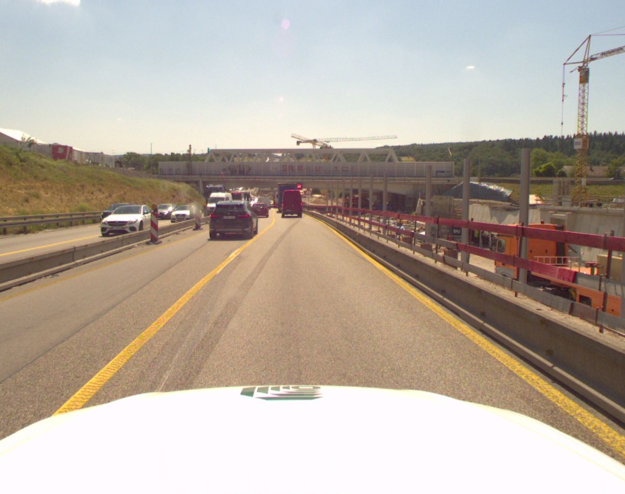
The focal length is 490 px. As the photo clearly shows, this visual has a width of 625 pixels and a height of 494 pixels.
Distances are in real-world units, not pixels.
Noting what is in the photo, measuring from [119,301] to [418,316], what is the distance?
443 centimetres

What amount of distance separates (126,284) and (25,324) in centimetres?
297

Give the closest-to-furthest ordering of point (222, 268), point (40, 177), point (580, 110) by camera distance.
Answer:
point (222, 268)
point (40, 177)
point (580, 110)

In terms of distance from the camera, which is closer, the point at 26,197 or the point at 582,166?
the point at 26,197

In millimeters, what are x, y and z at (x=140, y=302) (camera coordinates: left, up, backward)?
(2633, -830, -7328)

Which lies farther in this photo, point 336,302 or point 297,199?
point 297,199

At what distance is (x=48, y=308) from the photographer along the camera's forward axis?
276 inches

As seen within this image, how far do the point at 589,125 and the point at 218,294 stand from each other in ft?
262

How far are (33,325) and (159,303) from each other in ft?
5.90

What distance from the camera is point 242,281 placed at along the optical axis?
31.1ft

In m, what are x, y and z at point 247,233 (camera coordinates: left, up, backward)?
(2.72, 0.57, -19.81)

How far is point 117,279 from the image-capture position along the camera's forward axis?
955 cm

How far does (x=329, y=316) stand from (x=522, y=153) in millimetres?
13313

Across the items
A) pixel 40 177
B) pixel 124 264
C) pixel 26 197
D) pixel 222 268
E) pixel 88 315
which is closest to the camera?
pixel 88 315

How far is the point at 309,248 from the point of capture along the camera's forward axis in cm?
1591

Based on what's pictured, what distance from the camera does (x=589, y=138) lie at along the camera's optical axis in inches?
2906

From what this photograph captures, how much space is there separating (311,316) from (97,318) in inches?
111

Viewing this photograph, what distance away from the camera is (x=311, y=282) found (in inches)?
366

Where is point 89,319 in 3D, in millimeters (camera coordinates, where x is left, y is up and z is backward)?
(2943, -935, -6312)

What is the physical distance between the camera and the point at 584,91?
73016 millimetres

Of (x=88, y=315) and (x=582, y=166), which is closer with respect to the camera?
(x=88, y=315)

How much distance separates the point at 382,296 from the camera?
7.96 meters

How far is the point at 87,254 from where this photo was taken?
1245 centimetres
